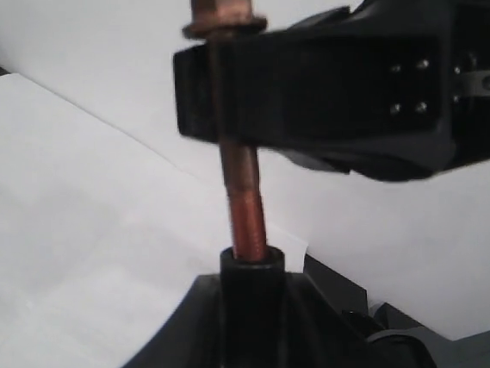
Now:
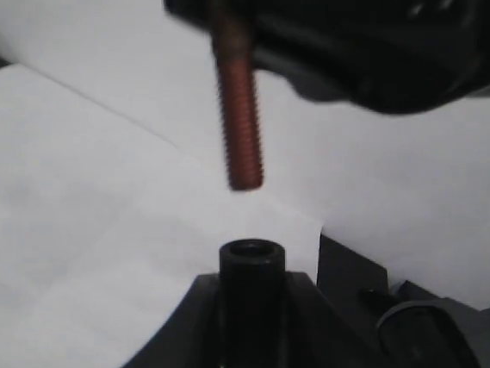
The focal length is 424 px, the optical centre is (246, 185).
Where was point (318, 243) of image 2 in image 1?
[302, 262]
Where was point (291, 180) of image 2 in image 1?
[279, 200]
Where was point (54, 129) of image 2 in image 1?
[50, 141]
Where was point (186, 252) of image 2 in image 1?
[175, 269]
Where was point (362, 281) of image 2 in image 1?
[344, 301]
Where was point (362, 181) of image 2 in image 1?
[348, 205]
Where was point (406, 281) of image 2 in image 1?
[385, 303]
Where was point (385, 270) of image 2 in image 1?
[364, 291]
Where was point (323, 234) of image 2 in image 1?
[307, 254]
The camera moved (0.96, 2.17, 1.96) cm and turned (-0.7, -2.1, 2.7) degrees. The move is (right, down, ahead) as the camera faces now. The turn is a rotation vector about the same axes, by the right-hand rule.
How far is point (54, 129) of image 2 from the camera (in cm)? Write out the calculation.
Same point in image 1: (50, 141)
Lens distortion: small
Without the rotation = (50, 141) rotated by (0.7, 2.1, -2.7) degrees = (66, 145)
Disparity in y = 145 - 129 = 16 px
Pixels from centre = 145 - 185 = -40 px
Depth = (focal length × move down - pixels from centre × move ahead) / disparity = (424 × 2.17 - (-40) × 1.96) / 16 = (920.08 - (-78.4)) / 16 = 998.48 / 16 = 62.4 cm
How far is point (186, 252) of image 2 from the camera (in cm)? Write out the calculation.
Same point in image 1: (175, 269)
Lens distortion: small
Without the rotation = (175, 269) rotated by (0.7, 2.1, -2.7) degrees = (195, 266)
Disparity in y = 266 - 252 = 14 px
Pixels from centre = 266 - 185 = 81 px
Depth = (focal length × move down - pixels from centre × move ahead) / disparity = (424 × 2.17 - 81 × 1.96) / 14 = (920.08 - 158.76) / 14 = 761.32 / 14 = 54.4 cm
